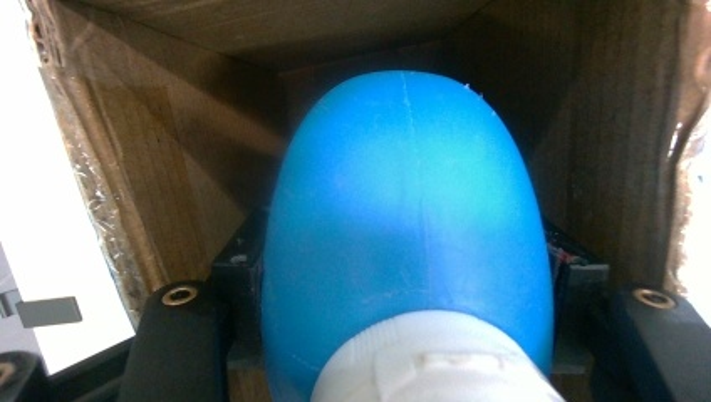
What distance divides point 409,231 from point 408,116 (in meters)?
0.022

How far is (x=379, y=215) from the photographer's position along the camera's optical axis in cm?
6.5

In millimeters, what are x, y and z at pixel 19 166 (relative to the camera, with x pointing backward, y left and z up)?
(-248, 231, 24)

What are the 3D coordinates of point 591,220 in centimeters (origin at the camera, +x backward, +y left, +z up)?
(-7.4, -4.8, -0.4)

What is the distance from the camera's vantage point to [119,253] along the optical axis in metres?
0.067

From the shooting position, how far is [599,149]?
82 mm

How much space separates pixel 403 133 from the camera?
68 millimetres

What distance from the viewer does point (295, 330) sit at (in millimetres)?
65

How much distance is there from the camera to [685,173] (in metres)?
0.062

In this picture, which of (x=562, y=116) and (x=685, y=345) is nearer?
(x=685, y=345)

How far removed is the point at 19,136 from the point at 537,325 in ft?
1.054

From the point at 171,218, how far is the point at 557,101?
10.1 cm

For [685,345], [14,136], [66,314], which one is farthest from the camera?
[66,314]

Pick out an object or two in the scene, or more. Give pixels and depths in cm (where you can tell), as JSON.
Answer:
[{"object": "white cap", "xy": [431, 359]}, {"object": "blue plastic bottle", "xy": [403, 226], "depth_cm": 6.4}]

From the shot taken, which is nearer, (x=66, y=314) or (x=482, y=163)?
(x=482, y=163)

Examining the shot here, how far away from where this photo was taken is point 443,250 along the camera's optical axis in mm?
64

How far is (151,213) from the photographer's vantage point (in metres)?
0.075

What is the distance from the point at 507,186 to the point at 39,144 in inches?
11.83
